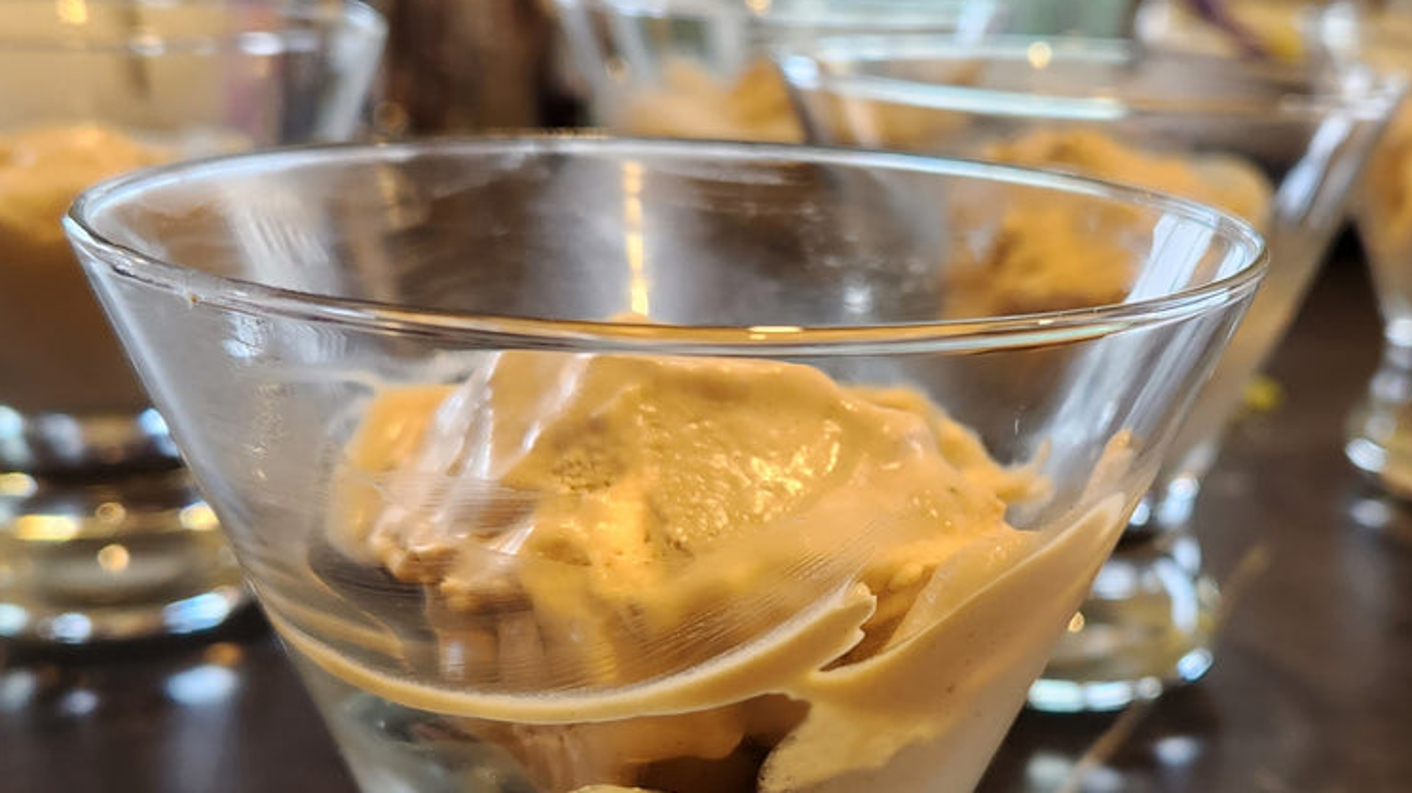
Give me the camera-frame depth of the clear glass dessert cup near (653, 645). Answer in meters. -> Depth: 0.244 m.
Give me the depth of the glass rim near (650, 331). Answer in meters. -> Depth: 0.227 m.
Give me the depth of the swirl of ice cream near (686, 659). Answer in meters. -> Depth: 0.244 m.
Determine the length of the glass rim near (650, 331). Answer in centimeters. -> About 10.4 cm, I think.
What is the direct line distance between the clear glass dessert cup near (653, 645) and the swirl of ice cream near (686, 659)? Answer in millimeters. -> Roughly 3 mm.
